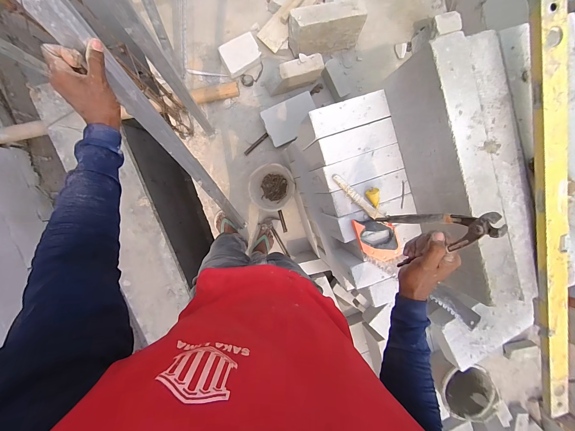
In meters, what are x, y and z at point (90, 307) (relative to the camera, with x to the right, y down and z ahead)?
(-0.226, 0.106, 0.289)

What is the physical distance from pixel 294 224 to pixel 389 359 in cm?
100.5

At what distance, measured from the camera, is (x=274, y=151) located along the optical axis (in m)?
1.327

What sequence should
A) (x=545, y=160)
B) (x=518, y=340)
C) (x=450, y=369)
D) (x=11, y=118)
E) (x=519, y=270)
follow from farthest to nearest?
(x=518, y=340), (x=11, y=118), (x=450, y=369), (x=519, y=270), (x=545, y=160)

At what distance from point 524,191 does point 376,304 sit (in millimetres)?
454

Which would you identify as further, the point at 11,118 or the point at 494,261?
the point at 11,118

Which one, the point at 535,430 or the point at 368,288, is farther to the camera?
the point at 535,430

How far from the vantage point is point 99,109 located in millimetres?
411

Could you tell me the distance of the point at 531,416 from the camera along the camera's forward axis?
65.60 inches

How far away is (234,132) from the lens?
1362mm

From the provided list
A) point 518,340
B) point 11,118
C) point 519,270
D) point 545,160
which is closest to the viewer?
point 545,160

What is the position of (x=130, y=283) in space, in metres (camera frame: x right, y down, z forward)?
(-0.804, 0.348, 1.292)

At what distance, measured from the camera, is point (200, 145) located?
1.344m

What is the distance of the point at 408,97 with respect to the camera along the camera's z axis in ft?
1.943

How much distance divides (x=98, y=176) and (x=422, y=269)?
0.536m

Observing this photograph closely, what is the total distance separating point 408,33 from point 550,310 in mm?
1471

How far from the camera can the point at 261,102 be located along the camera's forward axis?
1.355 metres

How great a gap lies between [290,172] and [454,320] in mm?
868

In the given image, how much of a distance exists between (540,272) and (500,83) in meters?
0.420

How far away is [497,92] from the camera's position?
1.689ft

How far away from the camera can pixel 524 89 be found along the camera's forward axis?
508 mm

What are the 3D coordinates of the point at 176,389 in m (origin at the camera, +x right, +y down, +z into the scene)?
(-0.090, 0.141, 0.204)

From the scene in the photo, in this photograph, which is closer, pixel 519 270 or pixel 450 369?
pixel 519 270
